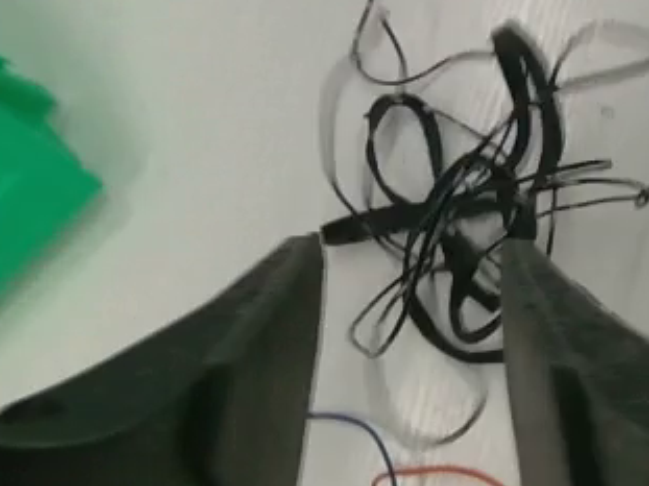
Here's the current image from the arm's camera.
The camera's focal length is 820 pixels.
[INFO] the spot at (641, 261) depth: 28.5 cm.
[INFO] estimated depth of the spot at (270, 224): 32.4 cm.
[INFO] closer to viewer the spot at (80, 117) vs the spot at (128, 426): The spot at (128, 426).
[INFO] the spot at (447, 478) to the spot at (349, 307) dist: 7.2 cm.
[INFO] the spot at (447, 478) camera distance: 30.2 cm.
